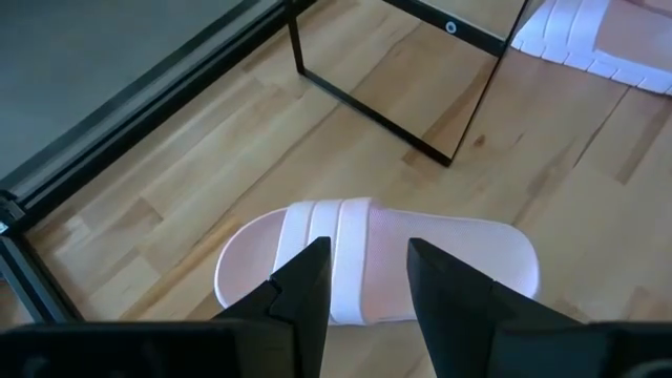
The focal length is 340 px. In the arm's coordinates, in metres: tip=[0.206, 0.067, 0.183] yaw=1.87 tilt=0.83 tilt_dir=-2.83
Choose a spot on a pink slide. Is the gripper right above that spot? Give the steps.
Pink slide: pixel (370, 230)
Going straight down, the gripper lands at: (356, 314)
Offset right in the image ≈ 0.011 m
Offset up in the image ≈ 0.060 m
Image right, in the arm's axes = (cos(yaw), sin(yaw)) = (cos(1.87), sin(1.87)) = (-0.295, 0.956)
Image up, in the arm's axes = (-sin(yaw), cos(yaw)) = (-0.956, -0.295)
Move = offset right · image right + offset up · image up = 0.011 · (-0.295, 0.956) + 0.060 · (-0.956, -0.295) = (-0.061, -0.007) m
New position = tip + move = (0.206, 0.067) + (-0.061, -0.007) = (0.145, 0.060) m
Length of the move = √((-0.061)² + (-0.007)²) = 0.061 m
Lined up (within 0.02 m)? 0.061 ≥ 0.02, so no
